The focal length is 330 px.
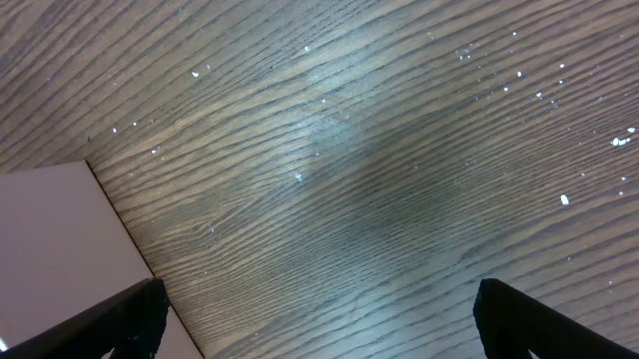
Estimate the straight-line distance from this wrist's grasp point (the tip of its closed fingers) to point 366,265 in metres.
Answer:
0.142

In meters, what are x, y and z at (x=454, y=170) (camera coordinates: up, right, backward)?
(0.005, 0.089, -0.208)

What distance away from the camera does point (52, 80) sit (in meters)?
0.235

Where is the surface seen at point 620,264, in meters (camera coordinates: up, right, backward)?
(-0.056, 0.195, -0.206)

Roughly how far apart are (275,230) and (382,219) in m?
0.077

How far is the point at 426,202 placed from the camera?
0.705 ft

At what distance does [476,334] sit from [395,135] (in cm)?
15.4

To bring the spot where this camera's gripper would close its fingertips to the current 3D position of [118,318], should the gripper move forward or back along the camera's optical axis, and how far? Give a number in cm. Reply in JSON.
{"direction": "back", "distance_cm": 2.0}

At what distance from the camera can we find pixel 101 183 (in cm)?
24.6

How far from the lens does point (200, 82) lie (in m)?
0.220

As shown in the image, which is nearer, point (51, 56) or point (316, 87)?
point (316, 87)

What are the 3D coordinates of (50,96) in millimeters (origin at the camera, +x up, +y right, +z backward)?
(61, -197, -237)

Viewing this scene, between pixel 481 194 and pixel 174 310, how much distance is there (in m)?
0.246

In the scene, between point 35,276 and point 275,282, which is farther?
point 275,282

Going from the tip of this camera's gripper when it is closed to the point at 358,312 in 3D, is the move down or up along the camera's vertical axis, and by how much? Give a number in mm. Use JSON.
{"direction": "down", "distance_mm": 64}

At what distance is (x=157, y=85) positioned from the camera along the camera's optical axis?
0.225m

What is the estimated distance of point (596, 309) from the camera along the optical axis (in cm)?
21.3

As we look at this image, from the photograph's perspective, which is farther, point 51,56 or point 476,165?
point 51,56

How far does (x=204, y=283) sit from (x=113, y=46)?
184 mm

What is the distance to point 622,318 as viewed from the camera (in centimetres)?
21.2

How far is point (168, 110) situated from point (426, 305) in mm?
229

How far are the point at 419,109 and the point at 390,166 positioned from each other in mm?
40

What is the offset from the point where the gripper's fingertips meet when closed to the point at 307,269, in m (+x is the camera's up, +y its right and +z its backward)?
(-0.032, -0.007, -0.141)

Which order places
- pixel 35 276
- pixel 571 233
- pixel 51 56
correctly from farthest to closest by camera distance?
pixel 51 56
pixel 571 233
pixel 35 276

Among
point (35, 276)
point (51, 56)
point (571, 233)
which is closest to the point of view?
point (35, 276)

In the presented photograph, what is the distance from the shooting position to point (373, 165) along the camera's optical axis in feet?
0.705

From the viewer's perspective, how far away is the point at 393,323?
23.5 cm
